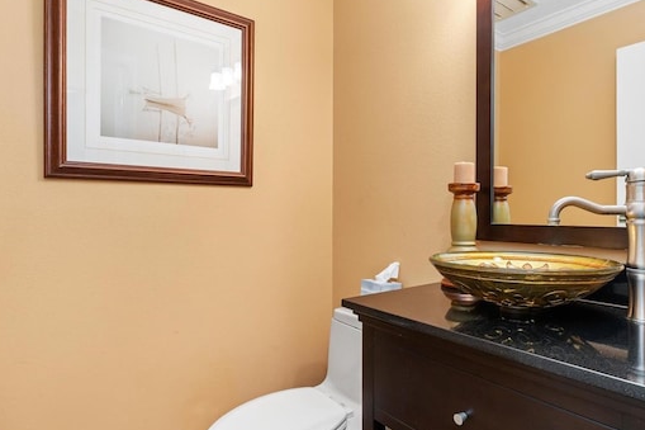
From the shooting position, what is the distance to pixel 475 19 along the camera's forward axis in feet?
4.35

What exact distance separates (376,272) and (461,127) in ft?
2.42

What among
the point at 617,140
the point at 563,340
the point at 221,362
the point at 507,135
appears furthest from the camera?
the point at 221,362

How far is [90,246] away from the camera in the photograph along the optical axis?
1500 mm

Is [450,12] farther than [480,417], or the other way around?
[450,12]

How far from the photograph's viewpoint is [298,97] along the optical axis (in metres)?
1.97

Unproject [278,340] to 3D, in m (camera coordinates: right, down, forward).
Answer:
(-0.21, 0.60, 1.92)

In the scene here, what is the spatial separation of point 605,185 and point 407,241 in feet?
2.50

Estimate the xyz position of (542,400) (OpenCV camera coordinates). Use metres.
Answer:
(0.38, 0.31, 0.65)

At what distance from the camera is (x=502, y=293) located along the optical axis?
780 mm

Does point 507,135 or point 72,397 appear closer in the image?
point 507,135

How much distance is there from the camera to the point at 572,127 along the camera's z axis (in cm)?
108

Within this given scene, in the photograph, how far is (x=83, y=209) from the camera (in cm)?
149

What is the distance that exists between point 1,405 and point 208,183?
3.28ft

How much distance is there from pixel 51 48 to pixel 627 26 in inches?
69.1

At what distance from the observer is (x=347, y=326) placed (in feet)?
5.37

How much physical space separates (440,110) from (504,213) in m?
0.48

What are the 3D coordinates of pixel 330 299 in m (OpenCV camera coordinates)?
(0.05, 0.45, 2.09)

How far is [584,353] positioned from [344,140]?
59.9 inches

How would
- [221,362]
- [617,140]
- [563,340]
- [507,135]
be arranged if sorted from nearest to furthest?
1. [563,340]
2. [617,140]
3. [507,135]
4. [221,362]

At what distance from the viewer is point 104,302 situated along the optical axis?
1.53 meters

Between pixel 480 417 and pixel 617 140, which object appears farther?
pixel 617 140

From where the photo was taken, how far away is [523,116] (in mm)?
1201
